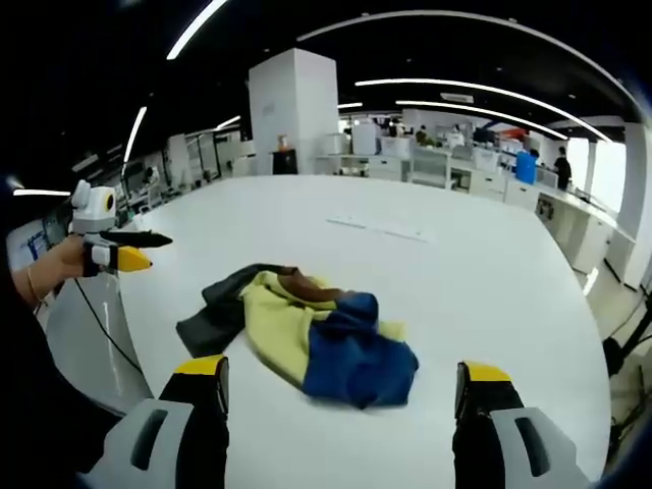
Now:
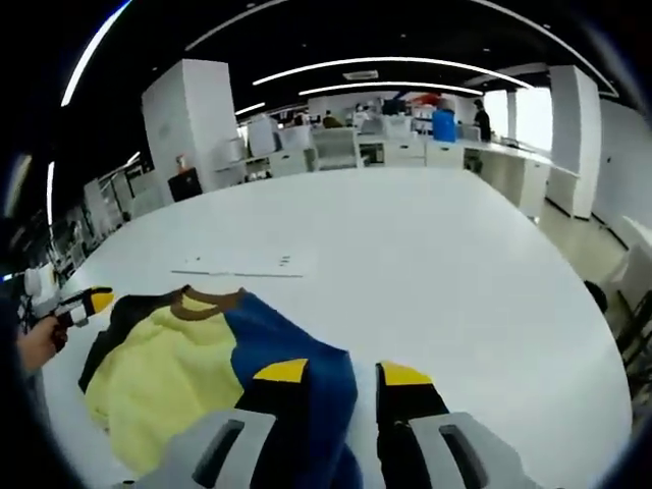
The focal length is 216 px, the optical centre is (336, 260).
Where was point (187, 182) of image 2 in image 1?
[286, 160]
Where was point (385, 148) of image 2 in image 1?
[472, 177]
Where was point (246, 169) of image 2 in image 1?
[340, 163]
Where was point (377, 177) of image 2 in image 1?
[468, 201]
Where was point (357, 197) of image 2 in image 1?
[455, 211]
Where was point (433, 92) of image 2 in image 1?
[522, 127]
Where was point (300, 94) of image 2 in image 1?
[396, 102]
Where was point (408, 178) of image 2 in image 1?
[489, 208]
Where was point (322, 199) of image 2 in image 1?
[432, 206]
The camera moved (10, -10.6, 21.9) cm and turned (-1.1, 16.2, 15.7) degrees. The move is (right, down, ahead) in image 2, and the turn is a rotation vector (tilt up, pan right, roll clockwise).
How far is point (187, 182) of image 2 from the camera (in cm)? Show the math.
In image 1: (286, 160)
Lens distortion: too large to triangulate
Estimated depth ≈ 189.4 cm
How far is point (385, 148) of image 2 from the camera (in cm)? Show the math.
In image 1: (472, 177)
Lens distortion: too large to triangulate
Estimated depth ≈ 172.0 cm
